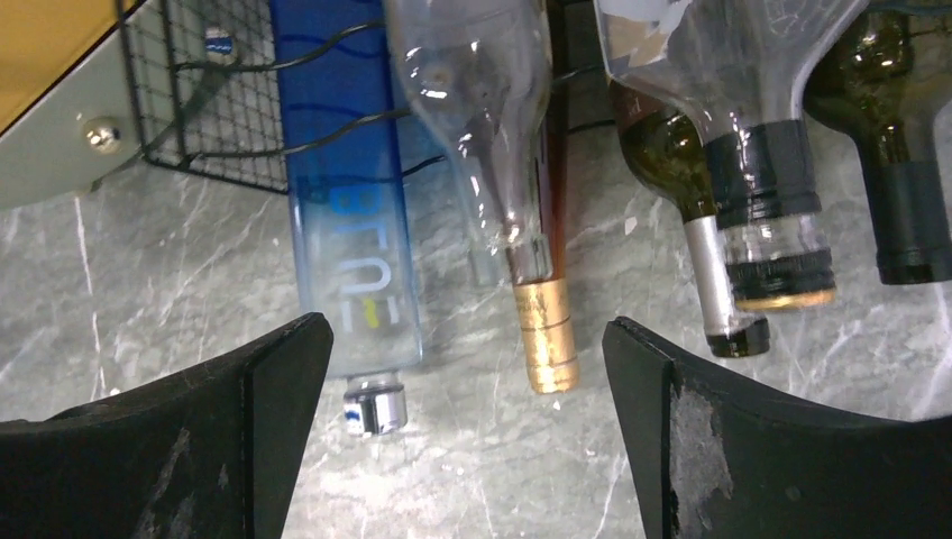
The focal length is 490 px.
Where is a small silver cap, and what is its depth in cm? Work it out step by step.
Pixel: (375, 407)
Endpoints: (344, 416), (405, 407)
Apparent span = sqrt((405 - 344)**2 + (416 - 407)**2) = 62 px
Actual span ~ 3.3 cm
Depth = focal length * actual span / apparent span = 490 * 3.3 / 62 = 26.1 cm
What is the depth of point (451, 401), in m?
0.323
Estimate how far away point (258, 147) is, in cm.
34.5
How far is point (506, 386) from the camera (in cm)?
31.7
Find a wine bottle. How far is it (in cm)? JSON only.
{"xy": [662, 151], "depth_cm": 24.1}
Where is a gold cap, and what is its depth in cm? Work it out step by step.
Pixel: (547, 334)
Endpoints: (539, 283), (555, 391)
Apparent span = sqrt((555 - 539)**2 + (391 - 283)**2) = 109 px
Actual span ~ 5.9 cm
Depth = focal length * actual span / apparent span = 490 * 5.9 / 109 = 26.5 cm
